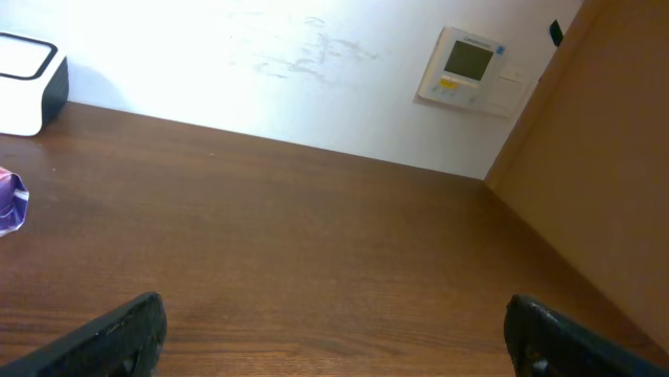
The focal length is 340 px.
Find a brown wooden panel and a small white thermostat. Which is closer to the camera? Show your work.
Brown wooden panel: pixel (606, 157), depth ≈ 53.4 cm
Small white thermostat: pixel (467, 65), depth ≈ 62.7 cm
Depths: 53.4 < 62.7
Closer to the camera: brown wooden panel
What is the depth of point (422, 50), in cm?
60.0
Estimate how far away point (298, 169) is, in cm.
55.0
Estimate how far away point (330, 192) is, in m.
0.516
